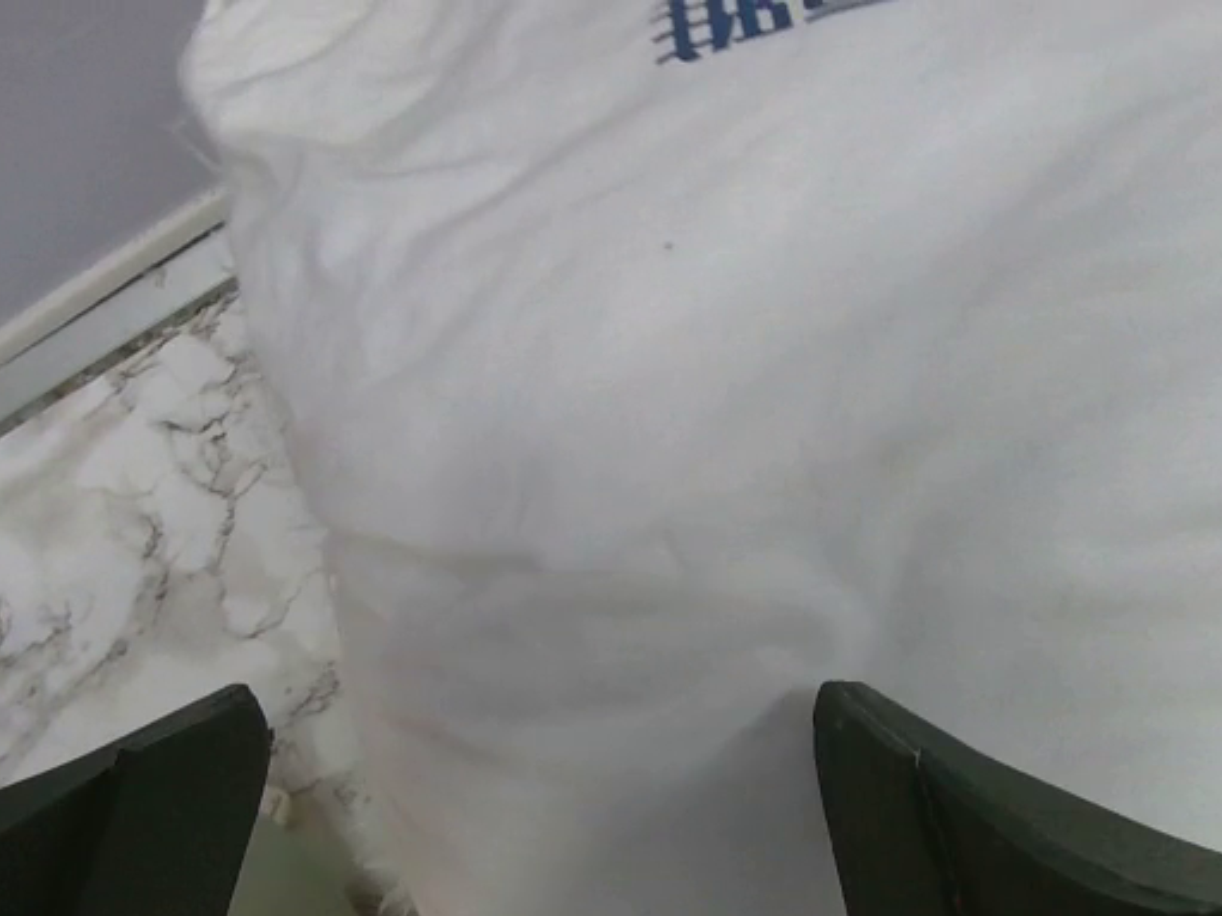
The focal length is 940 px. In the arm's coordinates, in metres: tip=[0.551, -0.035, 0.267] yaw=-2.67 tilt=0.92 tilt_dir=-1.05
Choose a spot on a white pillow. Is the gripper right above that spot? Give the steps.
White pillow: pixel (886, 345)
Going straight down, the gripper lands at: (548, 695)
Error right in the picture ≈ 0.056 m
Error up in the picture ≈ 0.058 m
Picture right, in the arm's axes = (cos(yaw), sin(yaw)) = (cos(-2.67), sin(-2.67)) = (-0.891, -0.454)
Picture up, in the arm's axes = (-sin(yaw), cos(yaw)) = (0.454, -0.891)
Move = error right × picture right + error up × picture up = 0.056 × (-0.891, -0.454) + 0.058 × (0.454, -0.891) = (-0.024, -0.077) m
Goal = tip + move = (0.551, -0.035) + (-0.024, -0.077) = (0.527, -0.112) m
Length of the move = √((-0.024)² + (-0.077)²) = 0.081 m
Lined up (within 0.02 m)? 0.081 ≥ 0.02, so no
